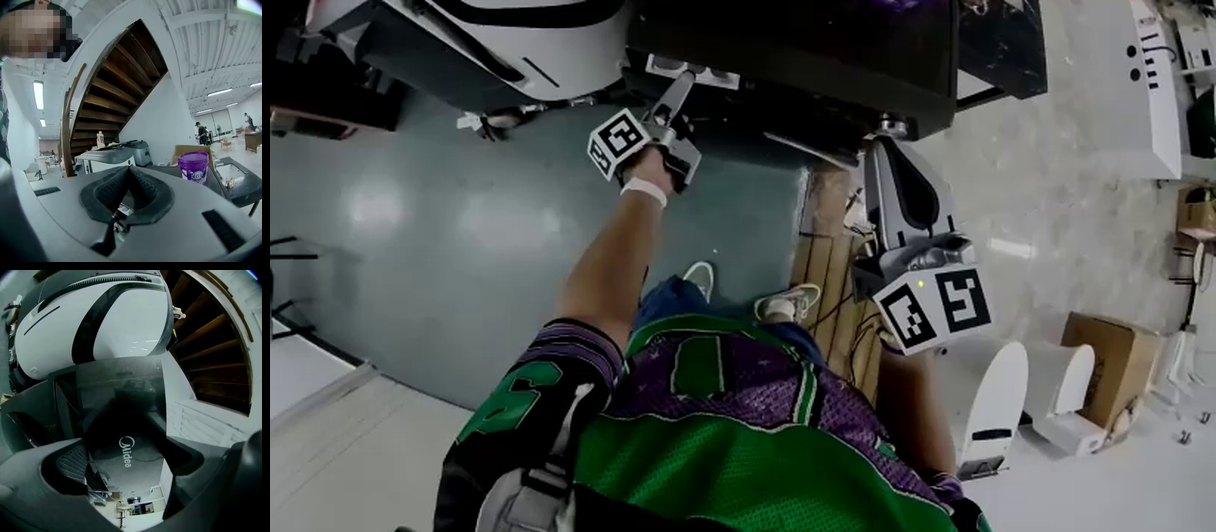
Which has the lower depth value, the purple tub near column 194, row 166 or point column 121, row 113?
purple tub near column 194, row 166
From the camera, how far is point column 124, row 88 (m)? Digits only.
1.36
Tell me how far into the scene point column 175, row 135 sits, measured from the camera. (Unit: m) Digits only.
1.47
Which is nearer to us in this shot, point column 200, row 100 or point column 149, row 128?
point column 149, row 128
